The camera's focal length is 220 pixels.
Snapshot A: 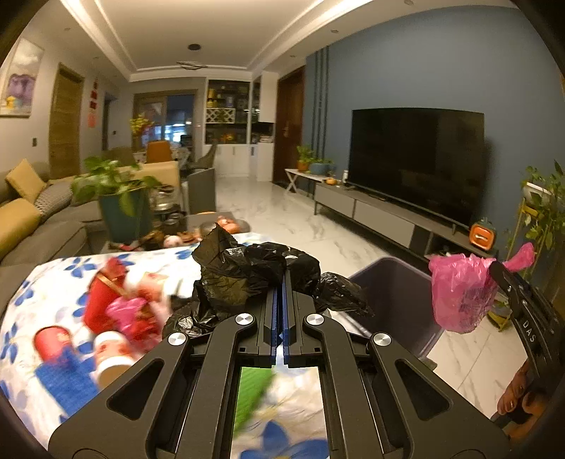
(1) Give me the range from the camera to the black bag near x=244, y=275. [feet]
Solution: ~0.3 ft.
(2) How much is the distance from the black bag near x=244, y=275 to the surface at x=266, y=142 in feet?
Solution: ~15.1 ft.
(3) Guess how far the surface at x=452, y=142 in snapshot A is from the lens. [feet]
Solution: ~3.6 ft.
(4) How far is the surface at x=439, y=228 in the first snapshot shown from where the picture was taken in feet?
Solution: ~4.0 ft.
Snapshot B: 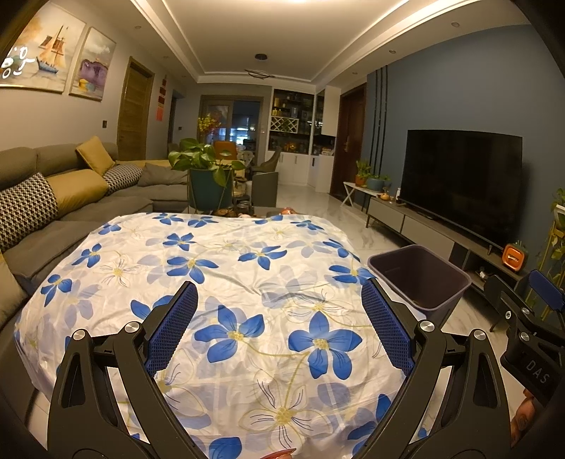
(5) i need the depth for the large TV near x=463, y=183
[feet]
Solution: ~4.2 ft.
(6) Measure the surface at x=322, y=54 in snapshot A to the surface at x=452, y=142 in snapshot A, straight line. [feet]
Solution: ~8.0 ft.
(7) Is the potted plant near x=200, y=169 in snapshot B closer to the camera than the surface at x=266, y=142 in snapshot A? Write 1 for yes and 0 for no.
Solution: 1
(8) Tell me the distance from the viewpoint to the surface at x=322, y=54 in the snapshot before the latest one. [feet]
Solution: ~8.0 ft.
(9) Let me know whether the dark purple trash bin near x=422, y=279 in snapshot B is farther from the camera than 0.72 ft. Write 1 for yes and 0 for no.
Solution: 1
